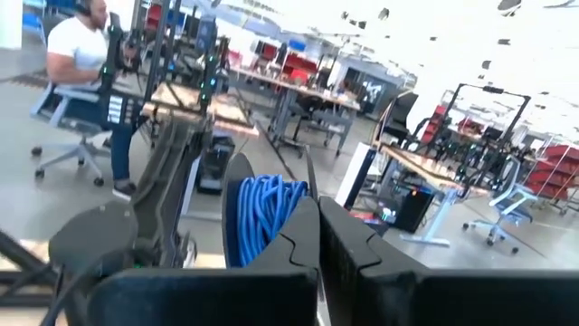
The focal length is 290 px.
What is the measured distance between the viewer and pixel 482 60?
163.17 inches

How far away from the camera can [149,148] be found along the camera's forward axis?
328.6 cm

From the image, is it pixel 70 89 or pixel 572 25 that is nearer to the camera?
pixel 70 89

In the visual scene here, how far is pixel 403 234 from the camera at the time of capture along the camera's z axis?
324.9cm

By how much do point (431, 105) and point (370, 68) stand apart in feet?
5.51

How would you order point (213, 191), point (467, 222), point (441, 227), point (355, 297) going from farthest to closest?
point (467, 222), point (441, 227), point (213, 191), point (355, 297)

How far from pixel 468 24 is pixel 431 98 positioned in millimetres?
1336

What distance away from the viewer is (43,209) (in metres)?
1.96

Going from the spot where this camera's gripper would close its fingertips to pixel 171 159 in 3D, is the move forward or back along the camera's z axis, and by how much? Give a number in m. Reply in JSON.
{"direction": "forward", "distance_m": 0.333}

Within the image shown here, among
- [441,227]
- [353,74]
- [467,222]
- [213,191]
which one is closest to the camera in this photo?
[213,191]

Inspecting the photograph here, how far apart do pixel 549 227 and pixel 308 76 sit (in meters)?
4.96

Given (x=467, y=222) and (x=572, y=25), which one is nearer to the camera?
(x=572, y=25)

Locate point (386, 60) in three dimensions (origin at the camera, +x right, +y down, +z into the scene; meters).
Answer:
(1.635, -1.662, 4.835)

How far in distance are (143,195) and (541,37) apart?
474.3 cm

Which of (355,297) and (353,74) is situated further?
(353,74)

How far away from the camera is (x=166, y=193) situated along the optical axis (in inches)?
16.19

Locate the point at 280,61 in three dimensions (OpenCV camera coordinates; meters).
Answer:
(-0.158, -1.746, 5.143)

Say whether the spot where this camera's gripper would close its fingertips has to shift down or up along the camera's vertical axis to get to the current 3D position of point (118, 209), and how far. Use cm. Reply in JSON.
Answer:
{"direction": "down", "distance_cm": 3.3}

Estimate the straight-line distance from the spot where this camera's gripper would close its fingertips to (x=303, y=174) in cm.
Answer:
399.8

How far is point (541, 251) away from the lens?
3.87 metres

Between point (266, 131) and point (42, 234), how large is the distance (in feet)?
12.46

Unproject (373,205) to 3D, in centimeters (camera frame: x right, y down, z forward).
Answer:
(101.0, 54.3, 348.0)

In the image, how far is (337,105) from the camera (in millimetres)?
5158

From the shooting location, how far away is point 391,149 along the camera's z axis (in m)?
3.63

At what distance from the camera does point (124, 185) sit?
2.41m

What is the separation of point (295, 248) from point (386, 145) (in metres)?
3.92

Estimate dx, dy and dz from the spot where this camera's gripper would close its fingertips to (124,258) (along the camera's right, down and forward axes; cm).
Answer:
(-16.1, 7.2, 15.5)
